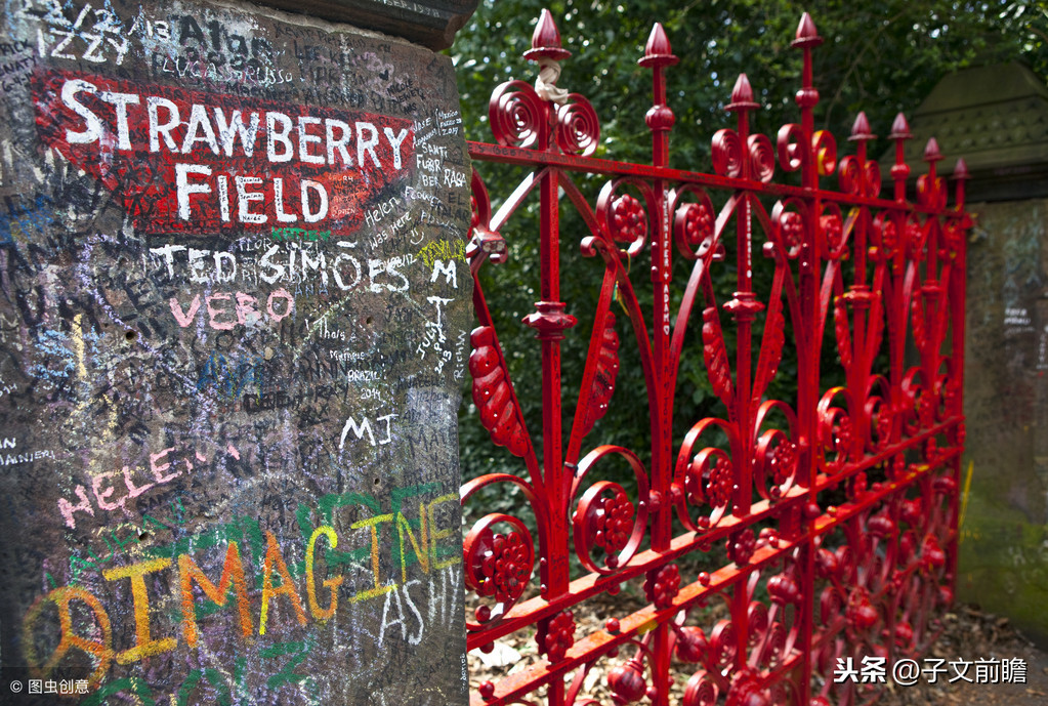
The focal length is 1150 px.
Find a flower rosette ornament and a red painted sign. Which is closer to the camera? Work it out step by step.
Flower rosette ornament: at (609, 513), depth ≈ 286.8 cm
Red painted sign: at (221, 155), depth ≈ 204.1 cm
Depths: 204.1 < 286.8
Answer: red painted sign
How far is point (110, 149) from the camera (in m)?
1.948
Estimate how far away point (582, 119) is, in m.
2.776
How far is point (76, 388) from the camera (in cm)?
192.5
